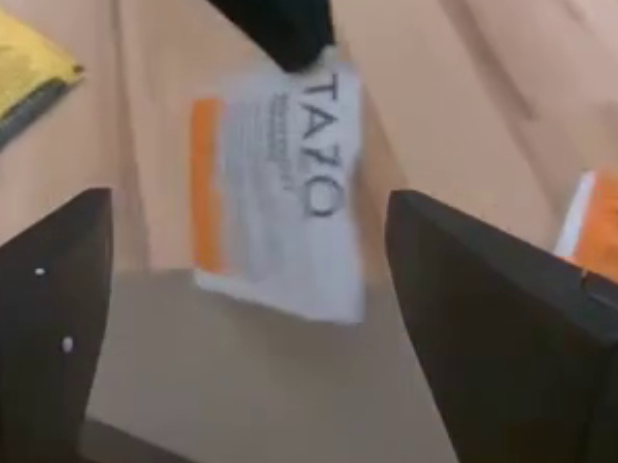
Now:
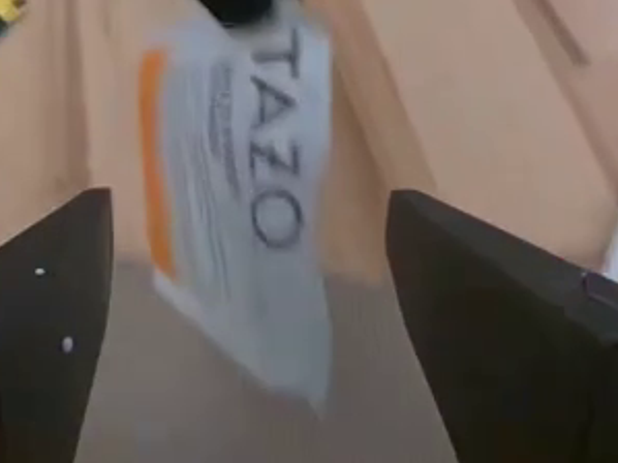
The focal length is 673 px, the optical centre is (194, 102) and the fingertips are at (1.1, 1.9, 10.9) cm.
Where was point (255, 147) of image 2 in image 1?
[306, 150]
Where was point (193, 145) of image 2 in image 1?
[251, 158]
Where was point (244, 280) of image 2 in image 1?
[296, 249]
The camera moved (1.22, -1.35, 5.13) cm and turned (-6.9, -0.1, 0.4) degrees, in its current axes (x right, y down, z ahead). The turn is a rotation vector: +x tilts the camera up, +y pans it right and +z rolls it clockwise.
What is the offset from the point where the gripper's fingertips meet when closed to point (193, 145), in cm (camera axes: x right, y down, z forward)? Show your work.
Same point in image 1: (251, 158)
Lens distortion: small
Corrected for the turn = (251, 158) rotated by (6.9, 0.1, -0.4) degrees = (252, 76)
Disparity in y = 76 - 145 = -69 px
Pixels from centre = 76 - 102 = -26 px
Depth = (focal length · move down - pixels from centre · move ahead) / disparity = (673 · (-1.35) - (-26) · 5.13) / (-69) = (-908.55 - (-133.38)) / (-69) = -775.17 / (-69) = 11.2 cm
Right of the camera = (x - centre x) · depth / focal length = (193 - 194) · 11.2 / 673 = 0.0 cm
Down from the camera = (y - centre y) · depth / focal length = (145 - 102) · 11.2 / 673 = 0.7 cm
Offset = (right, down, depth) - fingertips = (0.0, 0.7, 11.2) - (1.1, 1.9, 10.9) = (-1.1, -1.2, 0.3) cm
Would the fingertips close on that exact spot? maybe
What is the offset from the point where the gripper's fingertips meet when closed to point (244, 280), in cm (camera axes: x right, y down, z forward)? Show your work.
Same point in image 1: (296, 249)
Lens distortion: small
Corrected for the turn = (296, 249) rotated by (6.9, 0.1, -0.4) degrees = (296, 165)
Disparity in y = 165 - 280 = -115 px
Pixels from centre = 165 - 102 = 63 px
Depth = (focal length · move down - pixels from centre · move ahead) / disparity = (673 · (-1.35) - 63 · 5.13) / (-115) = (-908.55 - 323.19) / (-115) = -1231.74 / (-115) = 10.7 cm
Right of the camera = (x - centre x) · depth / focal length = (244 - 194) · 10.7 / 673 = 0.8 cm
Down from the camera = (y - centre y) · depth / focal length = (280 - 102) · 10.7 / 673 = 2.8 cm
Offset = (right, down, depth) - fingertips = (0.8, 2.8, 10.7) - (1.1, 1.9, 10.9) = (-0.3, 0.9, -0.2) cm
Would the fingertips close on that exact spot? yes
